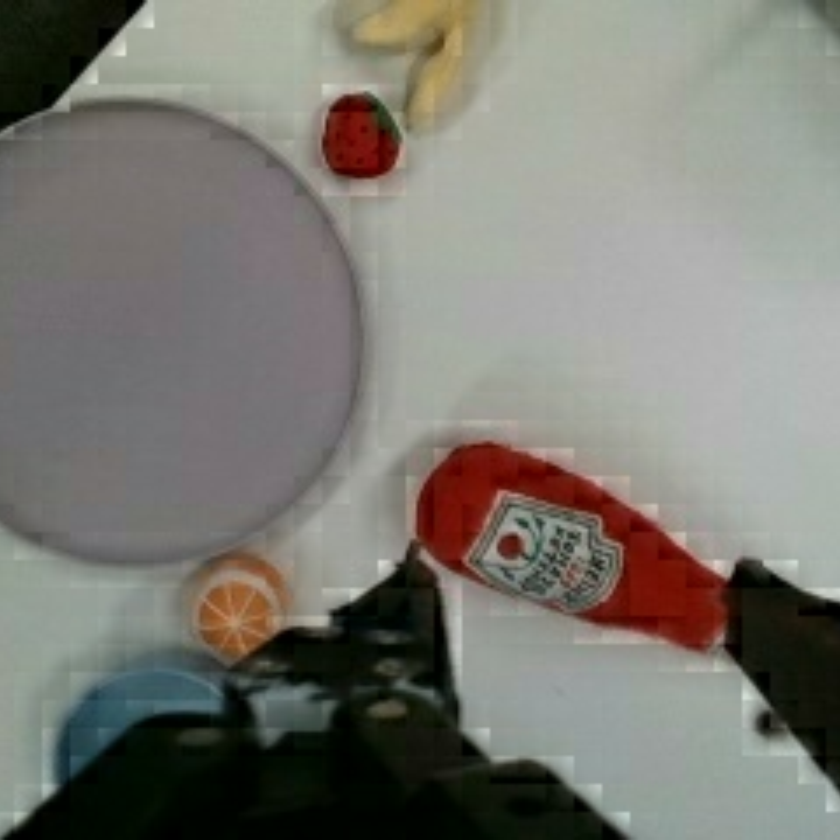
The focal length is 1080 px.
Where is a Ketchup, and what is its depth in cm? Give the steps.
Pixel: (526, 530)
Opposite edges: (553, 607), (601, 487)
Apparent size = √((601 - 553)² + (607 - 487)²) = 129 px
Physical size ≈ 6.4 cm
Depth = focal length · physical size / apparent size = 1080 · 6.4 / 129 = 53.6 cm
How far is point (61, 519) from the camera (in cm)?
54.4
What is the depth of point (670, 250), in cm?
57.3
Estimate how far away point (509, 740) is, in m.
0.57
